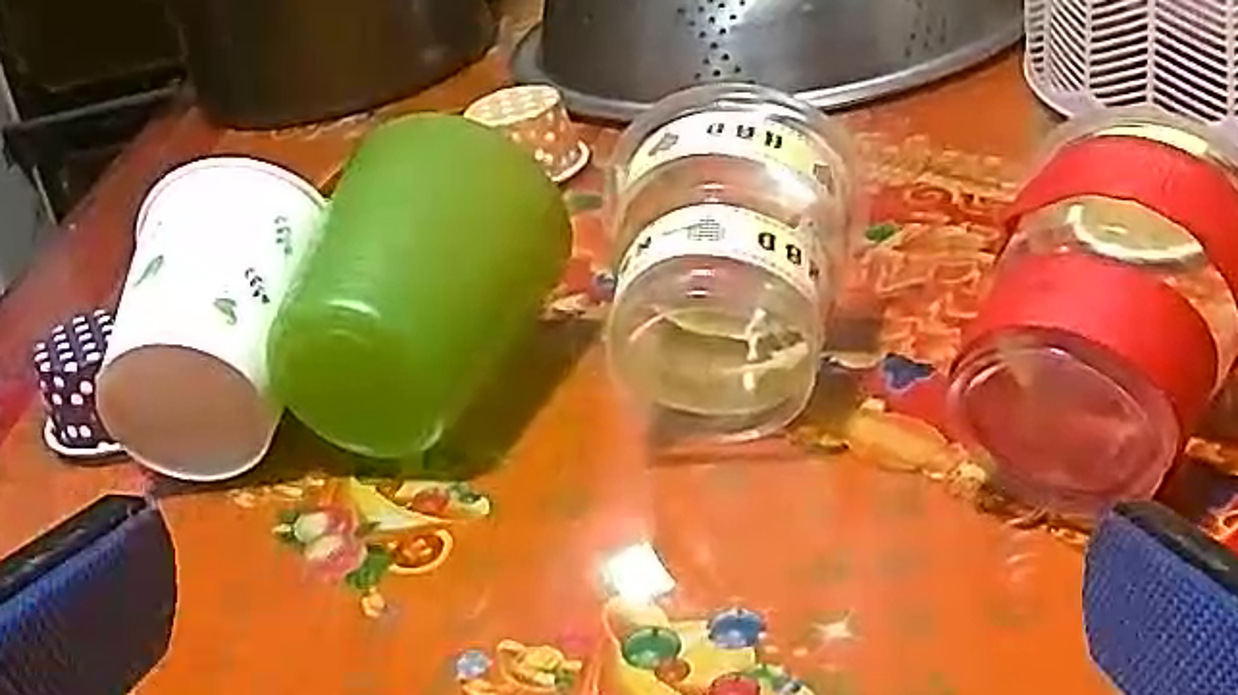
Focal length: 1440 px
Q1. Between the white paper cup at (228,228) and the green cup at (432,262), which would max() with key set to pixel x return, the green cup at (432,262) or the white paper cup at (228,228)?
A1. the green cup

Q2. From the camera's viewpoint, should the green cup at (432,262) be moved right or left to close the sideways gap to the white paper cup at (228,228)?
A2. left

